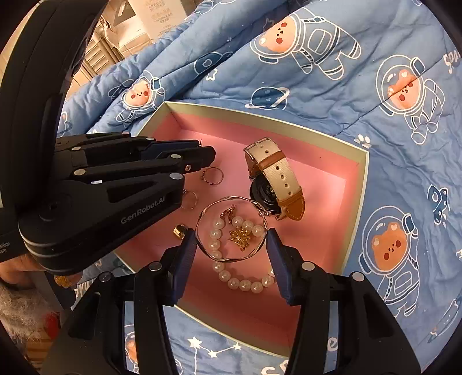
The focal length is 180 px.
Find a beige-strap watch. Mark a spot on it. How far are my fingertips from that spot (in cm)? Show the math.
Where the fingertips would meet: pixel (231, 234), depth ≈ 12.9 cm
Beige-strap watch: pixel (265, 158), depth ≈ 10.2 cm
Forward = object depth − fingertip depth = 10.2 − 12.9 = -2.7 cm
Right of the fingertips ≈ 1.9 cm
Down from the fingertips ≈ -5.3 cm
Distance = √(forward² + right² + down²) = √((-2.7)² + 1.9² + (-5.3)²) = 6.2 cm
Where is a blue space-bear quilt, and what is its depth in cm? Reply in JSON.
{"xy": [313, 57], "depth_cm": 12.6}
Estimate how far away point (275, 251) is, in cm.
9.5
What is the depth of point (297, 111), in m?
0.180
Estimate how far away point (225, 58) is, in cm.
18.4
